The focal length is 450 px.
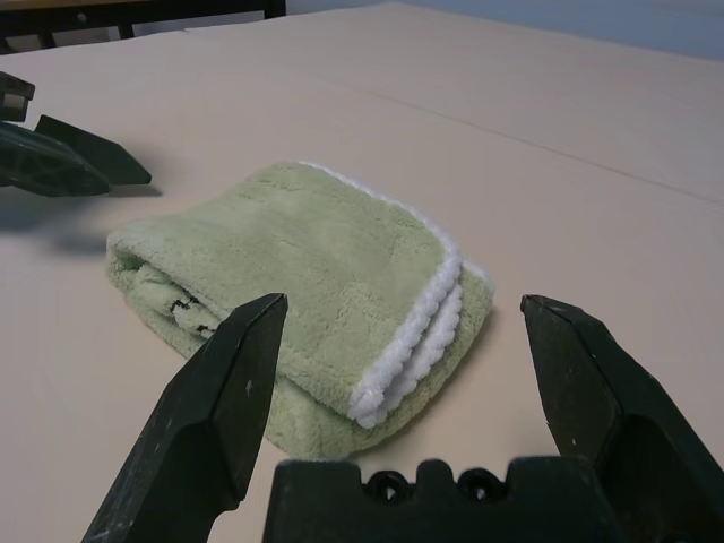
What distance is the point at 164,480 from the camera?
2.68 inches

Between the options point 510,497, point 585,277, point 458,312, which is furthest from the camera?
point 585,277

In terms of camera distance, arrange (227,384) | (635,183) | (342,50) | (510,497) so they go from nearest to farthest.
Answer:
(510,497) → (227,384) → (635,183) → (342,50)

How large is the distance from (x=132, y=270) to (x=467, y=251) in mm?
202

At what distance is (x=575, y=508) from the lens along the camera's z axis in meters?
0.059

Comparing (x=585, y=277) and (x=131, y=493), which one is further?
(x=585, y=277)

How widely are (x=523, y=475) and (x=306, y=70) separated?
1.997ft

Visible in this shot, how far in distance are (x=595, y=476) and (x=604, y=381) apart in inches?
0.97

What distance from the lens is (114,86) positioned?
1.617 ft

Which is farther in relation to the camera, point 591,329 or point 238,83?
point 238,83

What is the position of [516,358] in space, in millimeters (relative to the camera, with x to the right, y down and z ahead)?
(83, 45, 229)

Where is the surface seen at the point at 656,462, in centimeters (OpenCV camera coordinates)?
(4.9, 3.1, 7.2)

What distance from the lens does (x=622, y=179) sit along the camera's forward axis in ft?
1.312

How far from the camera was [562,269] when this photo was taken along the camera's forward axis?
0.290 metres

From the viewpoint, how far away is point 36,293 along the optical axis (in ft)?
0.797

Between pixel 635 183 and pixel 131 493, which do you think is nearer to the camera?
pixel 131 493

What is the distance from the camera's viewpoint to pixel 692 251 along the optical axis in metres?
0.316

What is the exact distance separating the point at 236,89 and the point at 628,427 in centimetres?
52.6

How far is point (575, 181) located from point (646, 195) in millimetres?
59

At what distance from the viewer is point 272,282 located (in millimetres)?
208

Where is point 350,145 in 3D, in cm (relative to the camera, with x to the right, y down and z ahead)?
(-0.5, -11.5, 41.4)

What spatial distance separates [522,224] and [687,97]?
1.606ft

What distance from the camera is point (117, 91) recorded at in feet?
1.587
